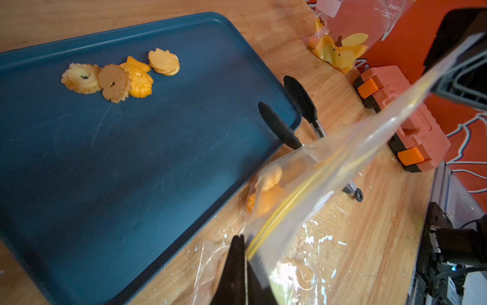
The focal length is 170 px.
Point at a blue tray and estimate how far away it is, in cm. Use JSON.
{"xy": [117, 177], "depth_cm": 18.7}
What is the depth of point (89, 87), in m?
0.203
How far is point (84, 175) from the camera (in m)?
0.176
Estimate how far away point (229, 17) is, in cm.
36.7
